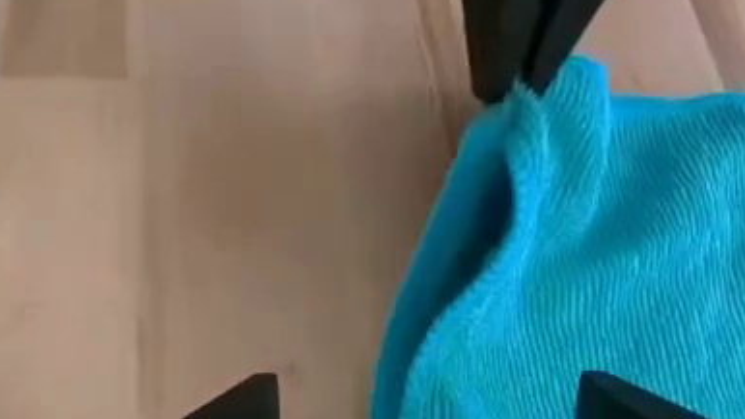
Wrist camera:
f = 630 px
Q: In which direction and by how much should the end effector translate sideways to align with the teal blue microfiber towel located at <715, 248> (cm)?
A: 8.4cm to the right, more or less.
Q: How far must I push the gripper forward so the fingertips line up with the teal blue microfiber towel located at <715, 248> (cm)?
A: 7.0cm forward.
